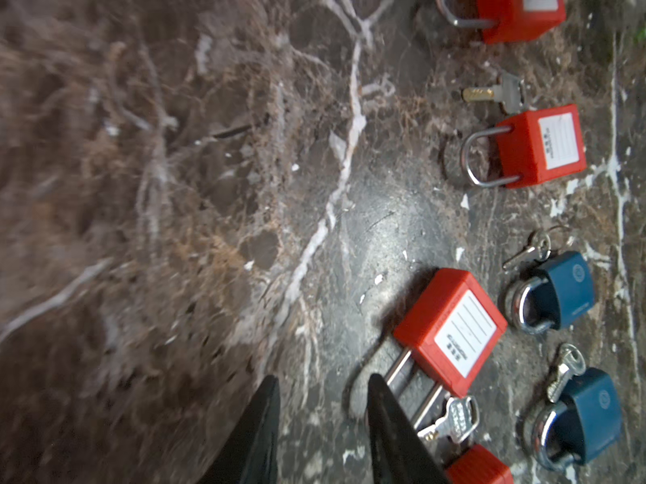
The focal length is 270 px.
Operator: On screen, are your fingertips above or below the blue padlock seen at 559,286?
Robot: below
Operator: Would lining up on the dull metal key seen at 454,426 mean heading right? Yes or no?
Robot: yes
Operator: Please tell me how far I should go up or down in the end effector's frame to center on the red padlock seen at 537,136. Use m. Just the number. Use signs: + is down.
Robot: -0.065
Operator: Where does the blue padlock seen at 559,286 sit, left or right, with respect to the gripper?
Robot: right
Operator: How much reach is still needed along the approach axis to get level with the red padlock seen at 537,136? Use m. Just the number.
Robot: 0.095
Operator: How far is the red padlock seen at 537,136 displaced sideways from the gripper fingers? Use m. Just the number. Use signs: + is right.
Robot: 0.123
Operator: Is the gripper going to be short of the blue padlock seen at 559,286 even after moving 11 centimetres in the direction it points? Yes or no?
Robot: no
